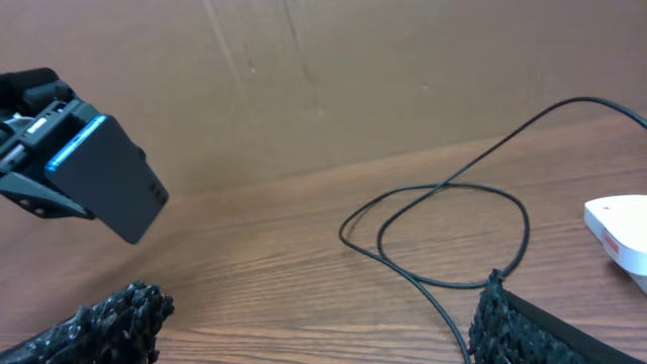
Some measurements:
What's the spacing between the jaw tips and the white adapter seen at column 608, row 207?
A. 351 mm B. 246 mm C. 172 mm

A.

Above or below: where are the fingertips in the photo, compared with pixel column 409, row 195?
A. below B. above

A.

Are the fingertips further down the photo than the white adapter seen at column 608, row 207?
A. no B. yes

B.

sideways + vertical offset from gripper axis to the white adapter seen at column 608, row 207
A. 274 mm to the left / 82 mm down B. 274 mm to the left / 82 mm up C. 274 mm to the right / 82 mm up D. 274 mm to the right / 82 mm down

D.

